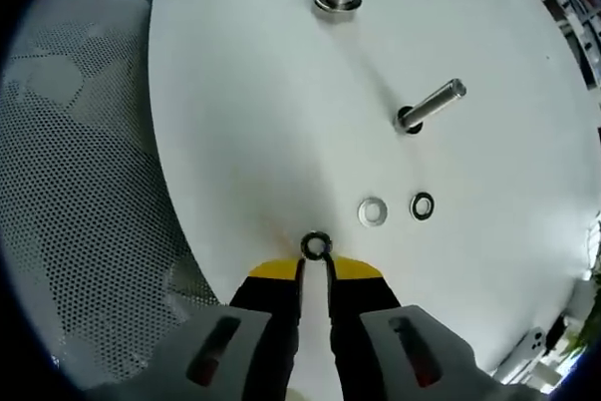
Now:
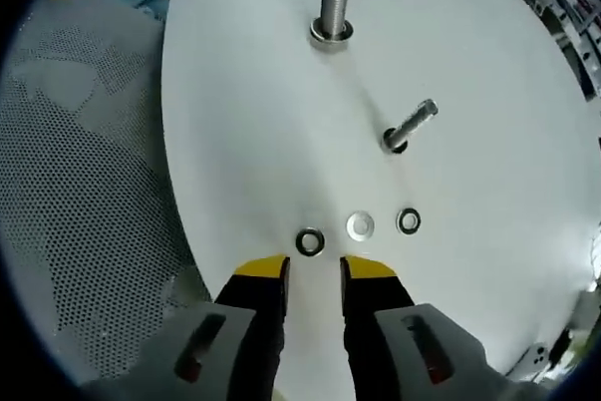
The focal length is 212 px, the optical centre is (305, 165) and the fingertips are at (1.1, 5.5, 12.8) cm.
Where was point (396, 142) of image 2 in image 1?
[411, 122]
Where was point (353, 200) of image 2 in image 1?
[364, 185]
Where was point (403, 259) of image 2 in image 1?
[412, 247]
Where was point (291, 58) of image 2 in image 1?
[292, 29]
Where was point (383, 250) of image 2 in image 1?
[394, 238]
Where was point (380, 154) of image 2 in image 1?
[393, 134]
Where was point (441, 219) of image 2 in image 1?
[453, 204]
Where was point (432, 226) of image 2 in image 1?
[444, 211]
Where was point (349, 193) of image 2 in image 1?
[359, 178]
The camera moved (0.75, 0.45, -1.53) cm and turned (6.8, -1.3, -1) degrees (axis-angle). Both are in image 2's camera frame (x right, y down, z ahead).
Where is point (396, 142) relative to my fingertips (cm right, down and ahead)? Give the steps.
Same point in image 1: (411, 122)
Lens distortion: too large to triangulate
Estimated depth ~ 13.4 cm
Right of the camera ~ 6.1 cm
Down from the camera ~ -1.6 cm
Offset = (right, down, depth) - fingertips = (6.1, -1.6, 13.4) - (1.1, 5.5, 12.8) = (5.0, -7.1, 0.6) cm
Would the fingertips close on that exact spot? no
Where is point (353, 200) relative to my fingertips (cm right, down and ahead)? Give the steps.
Same point in image 1: (364, 185)
Lens distortion: small
Without the rotation = (364, 185) rotated by (-6.8, 1.3, 1) degrees = (370, 212)
Disparity in x = 370 - 353 = 17 px
Pixels from centre = 370 - 305 = 65 px
Depth = (focal length * move right - pixels from centre * move ahead) / disparity = (212 * 0.75 - 65 * (-1.53)) / 17 = (159 - (-99.45)) / 17 = 258.45 / 17 = 15.2 cm
Right of the camera = (x - centre x) * depth / focal length = (353 - 305) * 15.2 / 212 = 3.4 cm
Down from the camera = (y - centre y) * depth / focal length = (200 - 165) * 15.2 / 212 = 2.5 cm
Offset = (right, down, depth) - fingertips = (3.4, 2.5, 15.2) - (1.1, 5.5, 12.8) = (2.3, -3.0, 2.4) cm
Would the fingertips close on that exact spot? no
